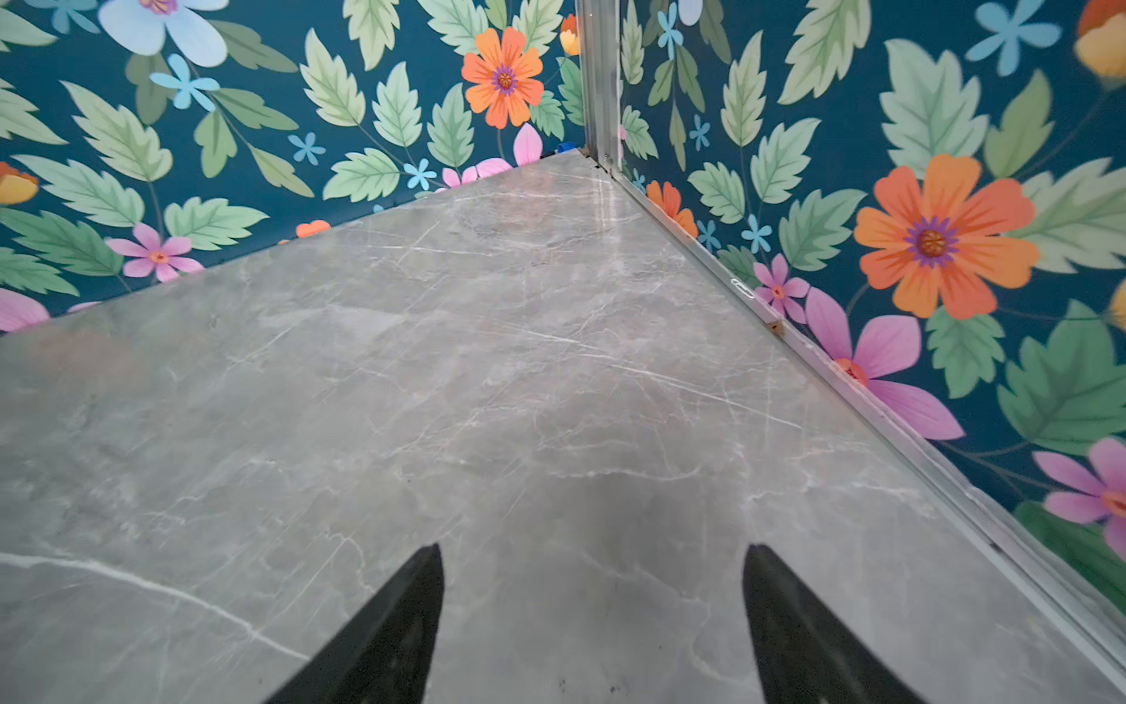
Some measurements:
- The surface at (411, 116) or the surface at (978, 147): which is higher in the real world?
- The surface at (978, 147).
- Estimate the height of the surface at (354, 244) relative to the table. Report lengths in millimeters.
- ~0mm.
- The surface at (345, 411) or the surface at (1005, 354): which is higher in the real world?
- The surface at (1005, 354).
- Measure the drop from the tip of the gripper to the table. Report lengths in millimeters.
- ~109mm.
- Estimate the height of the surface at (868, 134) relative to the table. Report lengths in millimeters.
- ~98mm.
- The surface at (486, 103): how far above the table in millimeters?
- ~55mm.
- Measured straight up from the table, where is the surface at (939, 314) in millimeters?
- ~28mm.
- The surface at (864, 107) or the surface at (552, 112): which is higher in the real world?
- The surface at (864, 107).
